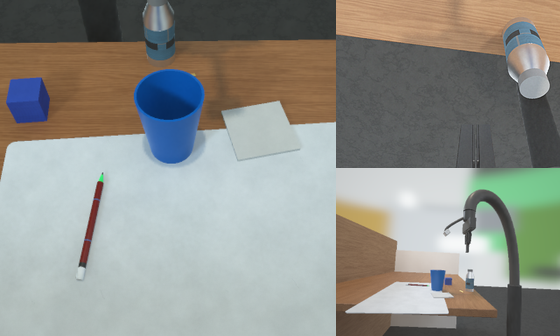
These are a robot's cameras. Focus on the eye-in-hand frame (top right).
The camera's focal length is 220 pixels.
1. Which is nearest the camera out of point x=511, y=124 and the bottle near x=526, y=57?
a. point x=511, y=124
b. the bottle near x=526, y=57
b.
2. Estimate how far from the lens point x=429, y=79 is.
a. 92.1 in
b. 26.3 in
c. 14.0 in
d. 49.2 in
d.
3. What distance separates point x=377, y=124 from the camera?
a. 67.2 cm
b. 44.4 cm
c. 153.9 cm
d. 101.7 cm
c.
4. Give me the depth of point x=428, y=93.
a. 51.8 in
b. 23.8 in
a.
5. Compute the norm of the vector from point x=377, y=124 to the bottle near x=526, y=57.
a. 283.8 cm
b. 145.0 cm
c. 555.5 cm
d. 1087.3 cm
b.
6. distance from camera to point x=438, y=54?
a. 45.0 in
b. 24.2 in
a.
